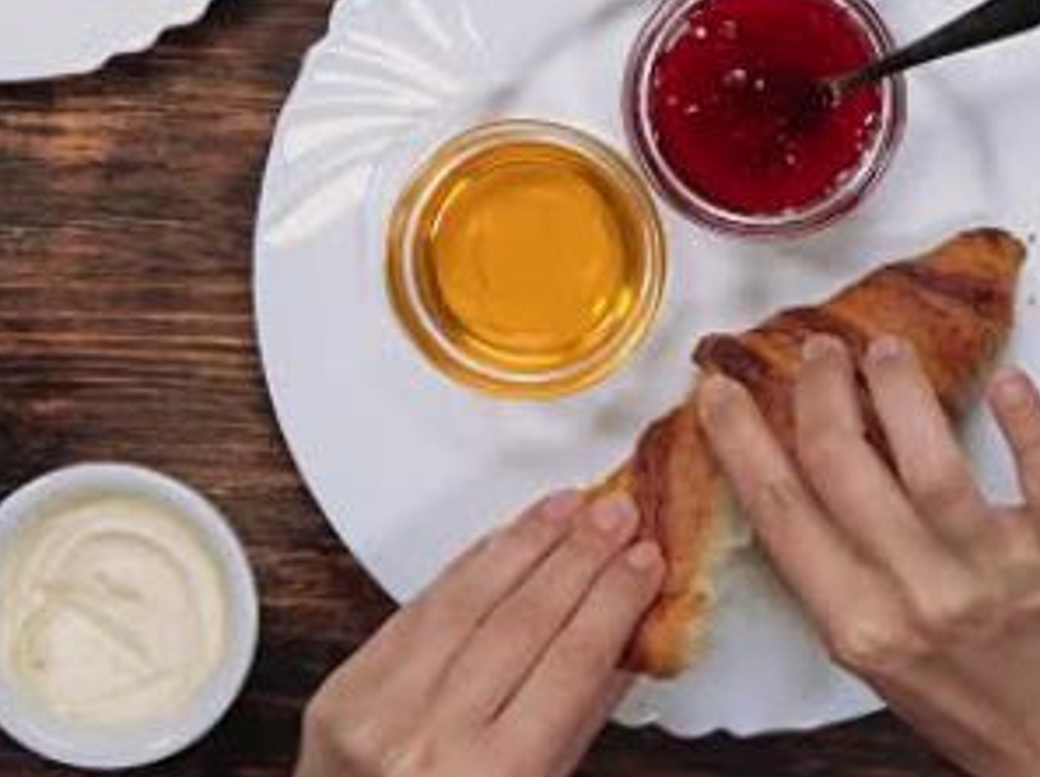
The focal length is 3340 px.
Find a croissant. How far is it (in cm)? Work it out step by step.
Position in the image: (768, 365)
Edges: (625, 663), (996, 229)
Size in pixels = √((996 - 625)² + (663 - 229)²) = 571 px
Actual size ≈ 15.2 cm
Distance = focal length × actual size / size in pixels = 3340 × 15.2 / 571 = 88.9 cm
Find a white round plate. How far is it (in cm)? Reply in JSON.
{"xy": [562, 57], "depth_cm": 91.5}
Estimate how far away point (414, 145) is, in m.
0.912
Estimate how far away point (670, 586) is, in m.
0.882
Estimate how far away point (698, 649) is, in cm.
88.9
